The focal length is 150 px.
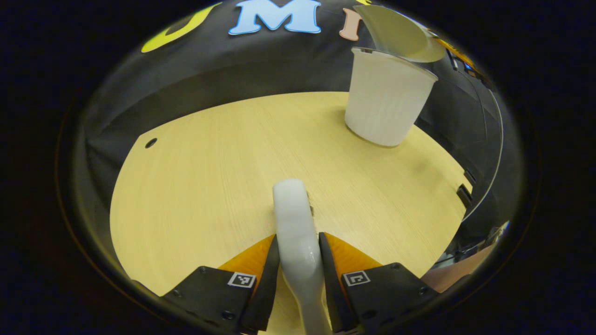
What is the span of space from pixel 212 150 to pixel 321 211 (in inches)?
10.27

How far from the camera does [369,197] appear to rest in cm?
21.2

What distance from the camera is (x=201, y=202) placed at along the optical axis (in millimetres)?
199

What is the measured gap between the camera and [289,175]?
24.1 centimetres

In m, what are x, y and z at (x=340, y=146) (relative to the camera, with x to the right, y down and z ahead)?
(0.087, -0.056, 0.296)

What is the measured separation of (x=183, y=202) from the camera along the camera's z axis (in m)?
0.196

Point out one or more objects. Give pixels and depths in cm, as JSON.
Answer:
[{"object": "small broom", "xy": [295, 219], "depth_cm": 13.1}, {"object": "wooden worktop", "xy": [209, 176], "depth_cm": 23.5}]

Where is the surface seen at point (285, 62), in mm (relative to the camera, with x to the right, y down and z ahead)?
(-44, -410, 372)

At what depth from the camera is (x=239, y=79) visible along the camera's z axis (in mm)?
383

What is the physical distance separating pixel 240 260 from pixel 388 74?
1.118 ft

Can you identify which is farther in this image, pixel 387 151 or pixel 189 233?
pixel 387 151

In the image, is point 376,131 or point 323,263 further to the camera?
point 376,131

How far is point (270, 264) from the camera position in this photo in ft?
0.292

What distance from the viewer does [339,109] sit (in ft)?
1.378

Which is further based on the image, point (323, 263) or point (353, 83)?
point (353, 83)

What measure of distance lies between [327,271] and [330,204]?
131 millimetres

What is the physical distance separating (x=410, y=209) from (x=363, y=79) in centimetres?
28.1

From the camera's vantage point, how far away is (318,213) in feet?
0.640
